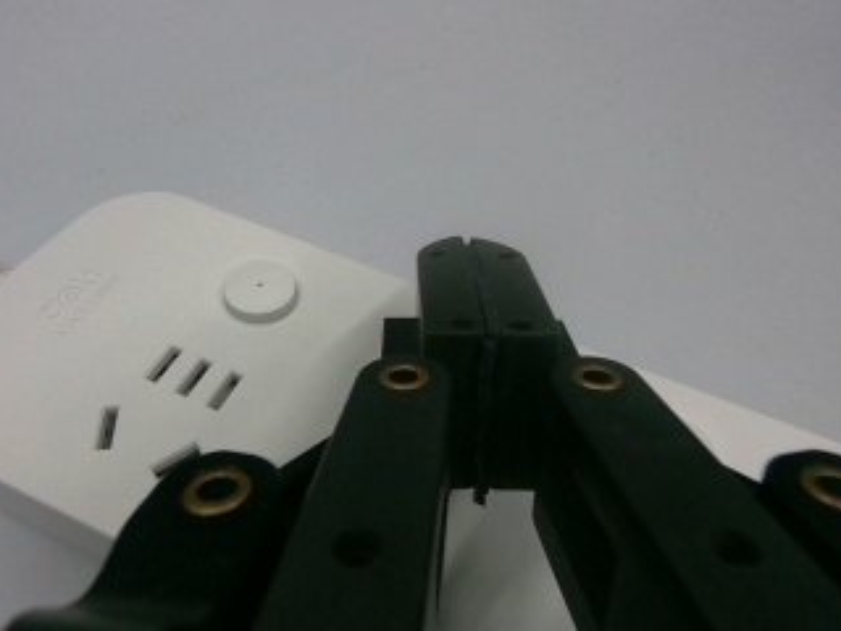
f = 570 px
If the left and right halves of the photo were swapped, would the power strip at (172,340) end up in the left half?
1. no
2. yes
1
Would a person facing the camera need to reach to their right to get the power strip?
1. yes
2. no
1
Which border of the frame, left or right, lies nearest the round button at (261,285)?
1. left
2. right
1
